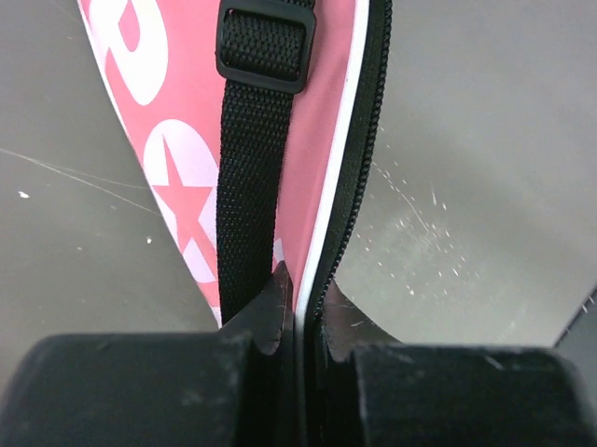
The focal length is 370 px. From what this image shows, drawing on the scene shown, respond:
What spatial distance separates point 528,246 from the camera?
310 millimetres

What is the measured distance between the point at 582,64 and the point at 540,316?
0.735 feet

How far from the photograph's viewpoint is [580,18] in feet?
1.04

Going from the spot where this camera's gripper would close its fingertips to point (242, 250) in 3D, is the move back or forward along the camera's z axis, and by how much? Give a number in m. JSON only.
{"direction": "back", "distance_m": 0.042}

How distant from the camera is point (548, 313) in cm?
31.4

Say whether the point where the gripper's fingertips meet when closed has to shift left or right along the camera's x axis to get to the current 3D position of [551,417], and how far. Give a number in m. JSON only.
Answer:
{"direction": "right", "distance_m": 0.019}

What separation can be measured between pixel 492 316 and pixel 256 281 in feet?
0.88

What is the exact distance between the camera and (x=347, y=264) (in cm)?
28.6

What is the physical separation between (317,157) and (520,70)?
307mm

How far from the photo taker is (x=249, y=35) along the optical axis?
8.5cm

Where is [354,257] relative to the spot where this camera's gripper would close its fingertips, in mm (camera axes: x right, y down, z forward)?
(40, 7, 137)

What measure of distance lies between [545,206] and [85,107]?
0.38 meters

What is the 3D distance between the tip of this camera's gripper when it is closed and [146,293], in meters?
0.16

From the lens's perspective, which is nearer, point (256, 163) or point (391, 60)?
point (256, 163)

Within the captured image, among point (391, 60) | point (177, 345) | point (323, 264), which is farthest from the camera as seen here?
point (391, 60)

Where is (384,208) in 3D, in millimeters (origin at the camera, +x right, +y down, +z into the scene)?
(65, -13, 290)

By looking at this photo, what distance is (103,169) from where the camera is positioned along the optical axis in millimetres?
257

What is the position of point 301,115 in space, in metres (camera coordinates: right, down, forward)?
(0.000, -0.027, 0.090)

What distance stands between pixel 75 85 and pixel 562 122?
393mm

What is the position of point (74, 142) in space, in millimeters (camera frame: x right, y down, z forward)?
(-162, -58, 254)

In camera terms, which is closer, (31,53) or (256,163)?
(256,163)

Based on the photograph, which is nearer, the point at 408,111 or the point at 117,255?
the point at 117,255

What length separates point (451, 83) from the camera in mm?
299

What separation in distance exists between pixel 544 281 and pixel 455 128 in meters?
0.15

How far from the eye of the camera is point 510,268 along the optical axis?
1.010 ft

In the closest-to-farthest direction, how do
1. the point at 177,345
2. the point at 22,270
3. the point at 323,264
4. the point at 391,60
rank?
the point at 177,345 → the point at 323,264 → the point at 22,270 → the point at 391,60

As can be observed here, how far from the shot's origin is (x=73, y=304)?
25.5 centimetres
